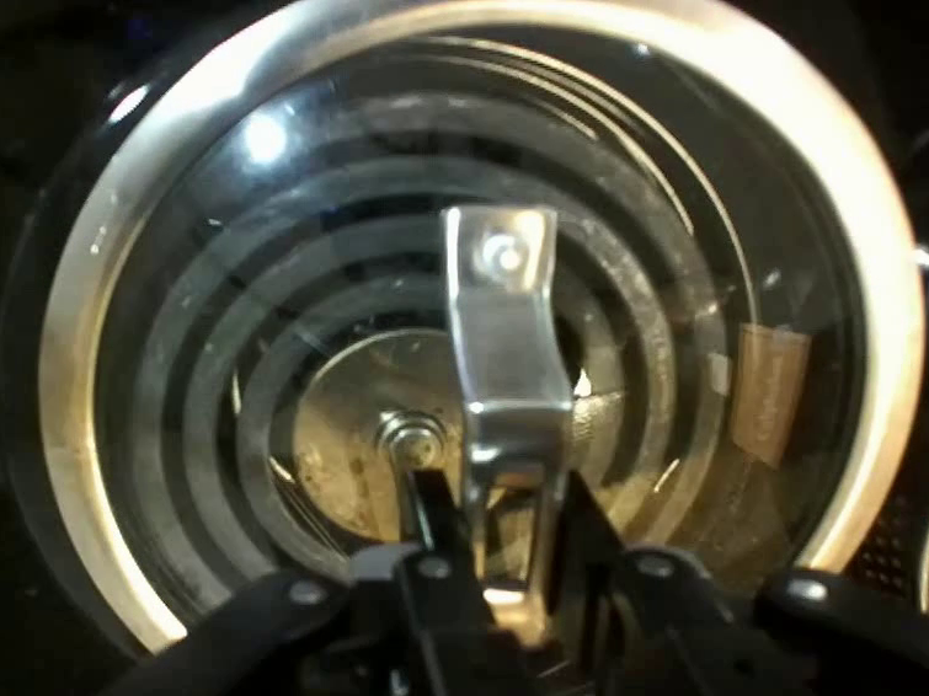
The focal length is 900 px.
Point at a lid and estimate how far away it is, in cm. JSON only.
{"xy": [250, 364], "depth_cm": 19.4}
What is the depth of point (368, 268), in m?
0.187
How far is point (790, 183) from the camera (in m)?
0.166
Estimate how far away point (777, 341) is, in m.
0.185
